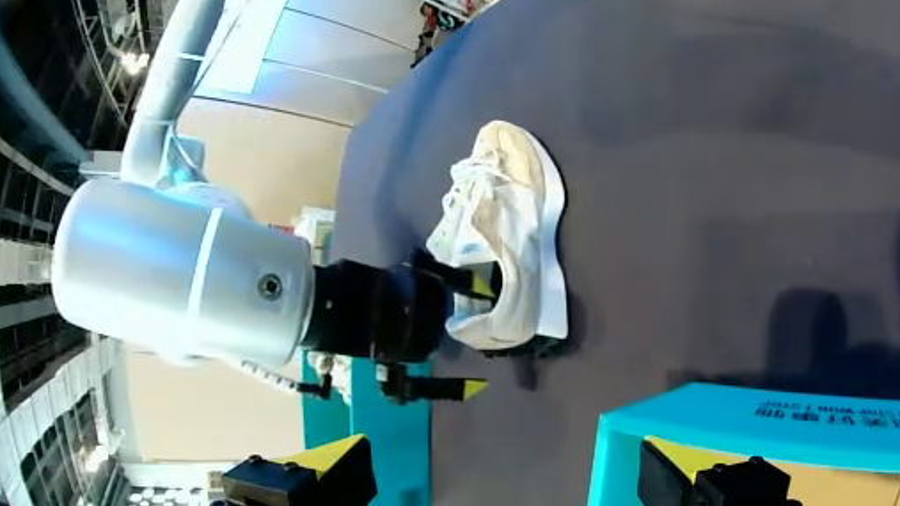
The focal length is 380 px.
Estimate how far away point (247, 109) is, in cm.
161.6
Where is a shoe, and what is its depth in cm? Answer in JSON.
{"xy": [508, 233], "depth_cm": 36.3}
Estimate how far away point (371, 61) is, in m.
2.154
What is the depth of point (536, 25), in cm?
46.2
